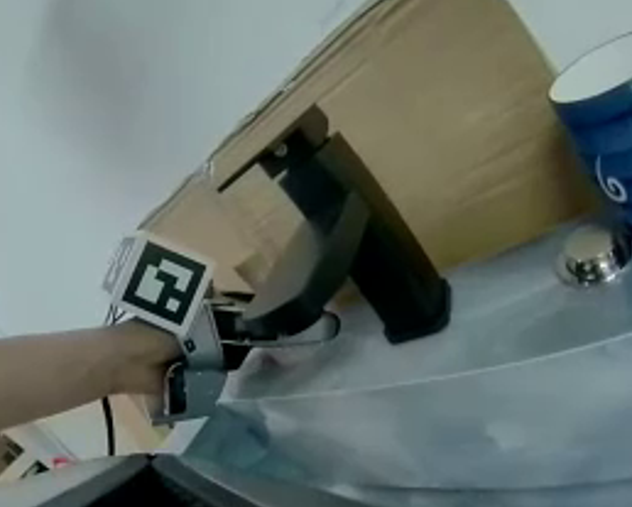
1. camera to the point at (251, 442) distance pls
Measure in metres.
0.367m
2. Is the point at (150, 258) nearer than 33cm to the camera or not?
yes
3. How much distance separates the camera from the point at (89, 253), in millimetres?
608mm
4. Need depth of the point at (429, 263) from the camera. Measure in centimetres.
28.7cm
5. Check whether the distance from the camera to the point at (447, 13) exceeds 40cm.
no
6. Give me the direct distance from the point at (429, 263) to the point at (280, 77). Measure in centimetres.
21.2cm
